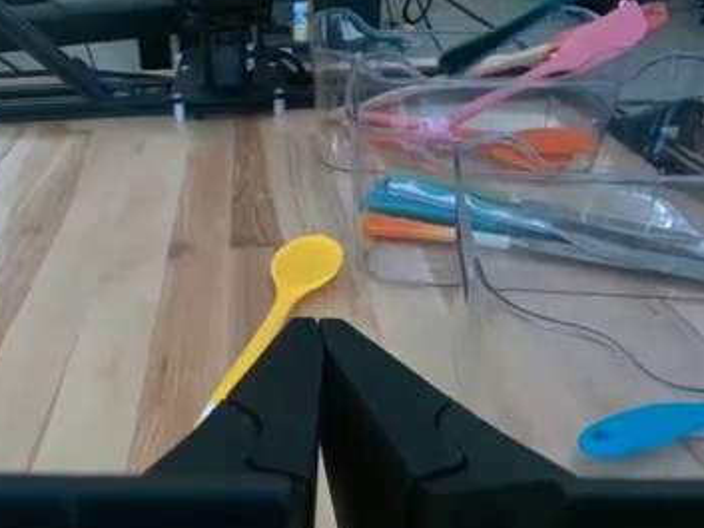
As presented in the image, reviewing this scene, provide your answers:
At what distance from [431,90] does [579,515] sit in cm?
56.7

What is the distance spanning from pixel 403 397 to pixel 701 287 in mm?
411

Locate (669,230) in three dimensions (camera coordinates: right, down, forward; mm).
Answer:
(220, -25, 491)

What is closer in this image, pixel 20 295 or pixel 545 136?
pixel 20 295

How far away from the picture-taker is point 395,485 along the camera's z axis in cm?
6.6

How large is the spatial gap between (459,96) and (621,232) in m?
0.17

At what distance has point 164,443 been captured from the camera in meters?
0.30

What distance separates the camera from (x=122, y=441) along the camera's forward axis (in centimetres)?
30.2

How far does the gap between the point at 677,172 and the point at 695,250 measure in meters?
0.13

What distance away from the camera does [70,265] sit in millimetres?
424

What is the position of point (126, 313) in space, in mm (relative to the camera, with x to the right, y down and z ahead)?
(-138, 31, 384)

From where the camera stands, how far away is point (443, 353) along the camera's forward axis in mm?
369

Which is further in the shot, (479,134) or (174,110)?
(174,110)

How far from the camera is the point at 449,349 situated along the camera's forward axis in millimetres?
371

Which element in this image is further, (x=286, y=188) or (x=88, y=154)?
(x=88, y=154)

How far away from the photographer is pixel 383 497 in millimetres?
70

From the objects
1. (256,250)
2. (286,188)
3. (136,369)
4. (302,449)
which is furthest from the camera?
(286,188)

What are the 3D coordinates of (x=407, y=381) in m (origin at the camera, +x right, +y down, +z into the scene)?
(0.006, 0.014, 0.082)

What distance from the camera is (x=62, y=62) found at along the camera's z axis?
0.64m

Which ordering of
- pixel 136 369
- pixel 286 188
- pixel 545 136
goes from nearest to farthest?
1. pixel 136 369
2. pixel 286 188
3. pixel 545 136

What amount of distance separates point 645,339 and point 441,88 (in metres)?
0.28

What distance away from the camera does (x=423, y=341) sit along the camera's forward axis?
1.236 ft

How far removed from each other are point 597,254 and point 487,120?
0.571 feet
